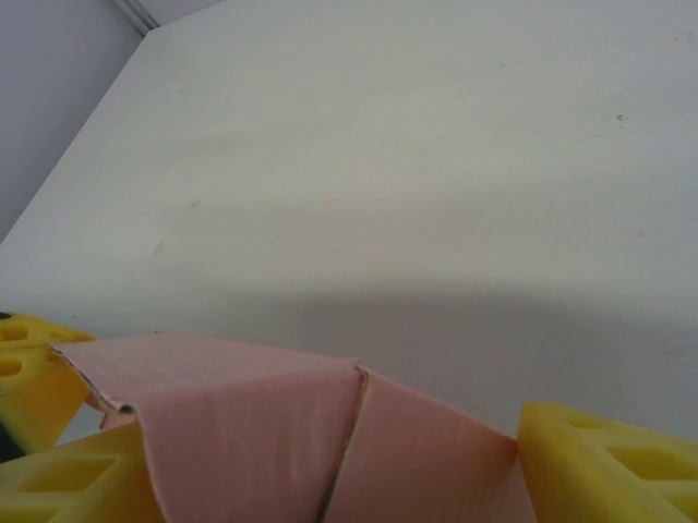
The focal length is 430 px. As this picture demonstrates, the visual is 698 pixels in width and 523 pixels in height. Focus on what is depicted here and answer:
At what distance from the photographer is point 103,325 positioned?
1.205 ft

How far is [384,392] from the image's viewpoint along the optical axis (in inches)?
2.97

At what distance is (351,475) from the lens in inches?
2.91

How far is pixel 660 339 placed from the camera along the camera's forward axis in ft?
0.59

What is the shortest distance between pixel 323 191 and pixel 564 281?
7.09 inches

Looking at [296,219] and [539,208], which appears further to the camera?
[296,219]

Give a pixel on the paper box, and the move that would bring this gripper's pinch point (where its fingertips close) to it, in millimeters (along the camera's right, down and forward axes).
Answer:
(241, 404), offset (-17, -14, -30)

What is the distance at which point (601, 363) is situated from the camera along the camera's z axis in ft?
0.60

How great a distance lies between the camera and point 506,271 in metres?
0.22

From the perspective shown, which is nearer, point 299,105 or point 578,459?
point 578,459

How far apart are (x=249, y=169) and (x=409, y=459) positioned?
33.8cm

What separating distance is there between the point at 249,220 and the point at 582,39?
0.882 ft

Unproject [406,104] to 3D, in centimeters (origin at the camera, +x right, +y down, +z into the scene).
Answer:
(4.2, -12.0, 32.5)

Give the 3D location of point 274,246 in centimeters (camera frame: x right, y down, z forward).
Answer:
(-5.7, -1.1, 31.5)

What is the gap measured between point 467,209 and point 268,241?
0.15 meters

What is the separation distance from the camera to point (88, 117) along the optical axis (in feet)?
2.22

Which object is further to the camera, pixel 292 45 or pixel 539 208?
pixel 292 45

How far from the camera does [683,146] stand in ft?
0.70
